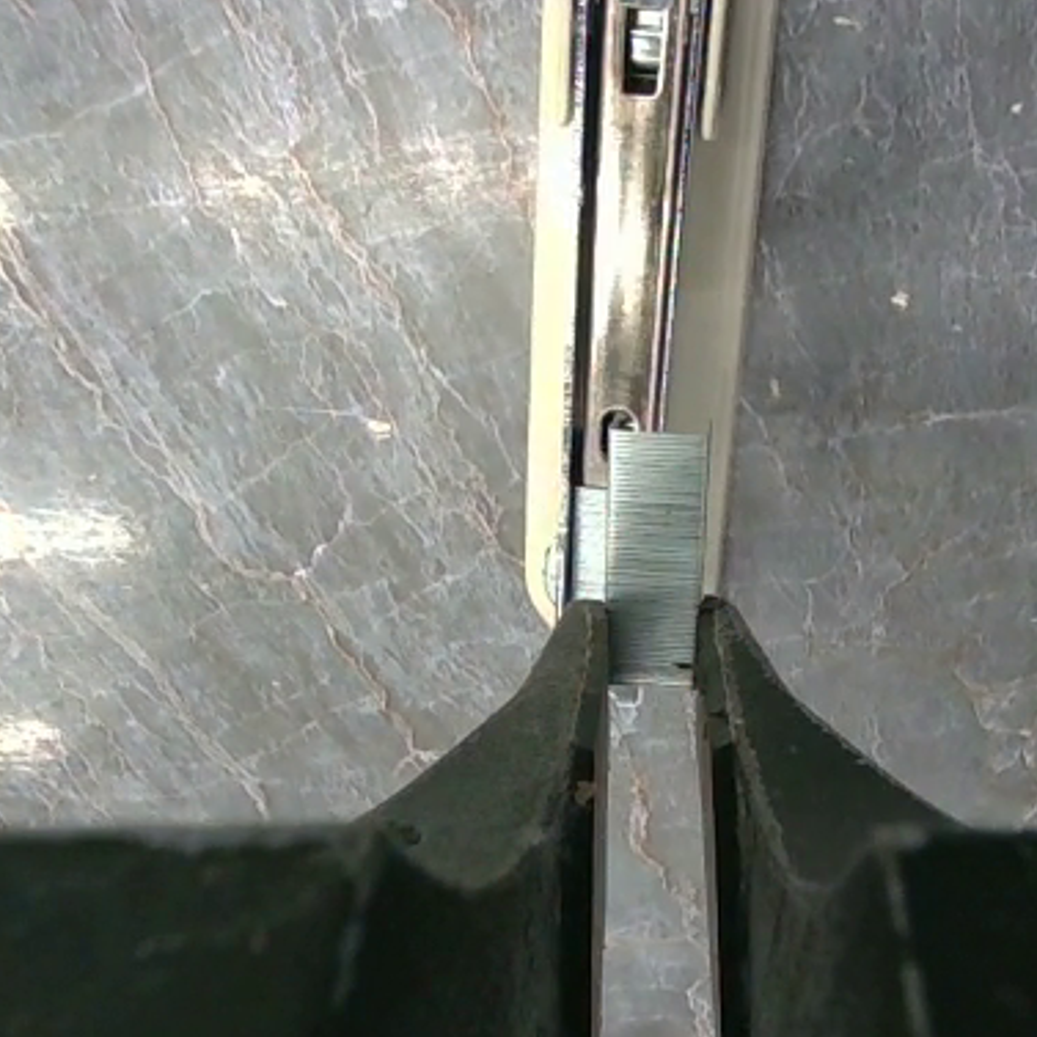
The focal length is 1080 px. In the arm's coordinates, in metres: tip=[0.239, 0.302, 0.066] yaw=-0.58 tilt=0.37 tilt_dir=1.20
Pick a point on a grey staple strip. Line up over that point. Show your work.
Grey staple strip: at (658, 554)
Spot straight below the gripper: (652, 625)
Gap right in the picture ~ 0.001 m
Gap up in the picture ~ 0.013 m
Picture right, in the arm's axes = (cos(yaw), sin(yaw)) = (cos(-0.58), sin(-0.58)) = (0.836, -0.548)
Picture up, in the arm's axes = (-sin(yaw), cos(yaw)) = (0.548, 0.836)
Move = gap right * picture right + gap up * picture up = 0.001 * (0.836, -0.548) + 0.013 * (0.548, 0.836) = (0.008, 0.010) m
New position = tip + move = (0.239, 0.302) + (0.008, 0.010) = (0.247, 0.312) m
Length of the move = sqrt(0.008**2 + 0.010**2) = 0.013 m
Already lined up (within 0.02 m)? 0.013 < 0.02, so yes
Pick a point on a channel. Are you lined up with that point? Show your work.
Channel: at (634, 246)
Spot straight below the gripper: (652, 625)
Gap right in the picture ~ -0.004 m
Gap up in the picture ~ 0.046 m
Picture right, in the arm's axes = (cos(yaw), sin(yaw)) = (cos(-0.58), sin(-0.58)) = (0.836, -0.548)
Picture up, in the arm's axes = (-sin(yaw), cos(yaw)) = (0.548, 0.836)
Move = gap right * picture right + gap up * picture up = -0.004 * (0.836, -0.548) + 0.046 * (0.548, 0.836) = (0.022, 0.041) m
New position = tip + move = (0.239, 0.302) + (0.022, 0.041) = (0.261, 0.343) m
Length of the move = sqrt(0.022**2 + 0.041**2) = 0.047 m
Lined up (within 0.02 m)? 0.047 >= 0.02, so no
